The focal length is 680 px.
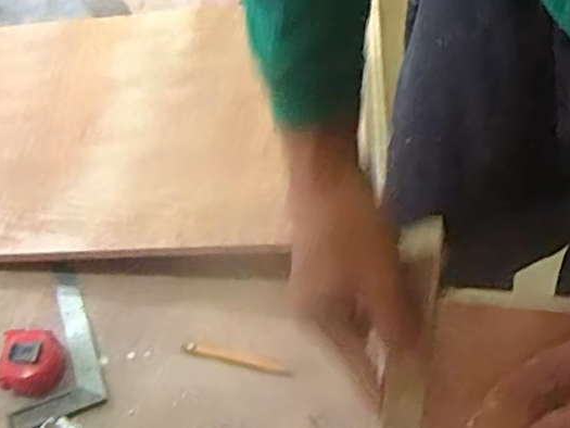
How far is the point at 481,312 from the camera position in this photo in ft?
1.445

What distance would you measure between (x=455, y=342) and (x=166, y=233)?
42.8cm

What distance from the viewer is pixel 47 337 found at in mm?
760

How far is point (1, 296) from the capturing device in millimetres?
814

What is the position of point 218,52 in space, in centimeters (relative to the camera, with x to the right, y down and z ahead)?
(-9.0, -22.0, 93.1)

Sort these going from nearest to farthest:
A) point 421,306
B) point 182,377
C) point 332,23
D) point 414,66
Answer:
point 332,23 → point 421,306 → point 414,66 → point 182,377

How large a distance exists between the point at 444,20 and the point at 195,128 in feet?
1.480

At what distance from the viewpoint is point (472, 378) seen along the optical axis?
45.7cm

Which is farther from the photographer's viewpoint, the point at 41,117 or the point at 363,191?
the point at 41,117

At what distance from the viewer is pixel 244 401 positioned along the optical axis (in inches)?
28.24

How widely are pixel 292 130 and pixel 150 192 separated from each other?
1.538 feet

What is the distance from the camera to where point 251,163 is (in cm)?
82.1

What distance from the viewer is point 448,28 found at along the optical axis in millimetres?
483

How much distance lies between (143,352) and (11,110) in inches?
16.22

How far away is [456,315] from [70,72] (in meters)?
0.707

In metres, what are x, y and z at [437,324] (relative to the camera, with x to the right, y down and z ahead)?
(0.100, 0.073, 0.448)

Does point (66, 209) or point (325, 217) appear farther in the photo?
point (66, 209)

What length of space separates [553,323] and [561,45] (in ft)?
0.564

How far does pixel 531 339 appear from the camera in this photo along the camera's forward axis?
433 mm

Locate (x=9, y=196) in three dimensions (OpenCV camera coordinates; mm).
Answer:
(-348, -23, 863)

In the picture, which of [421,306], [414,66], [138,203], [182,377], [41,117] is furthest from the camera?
[41,117]

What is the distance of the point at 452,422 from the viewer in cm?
47.8

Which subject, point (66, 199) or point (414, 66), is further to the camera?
point (66, 199)
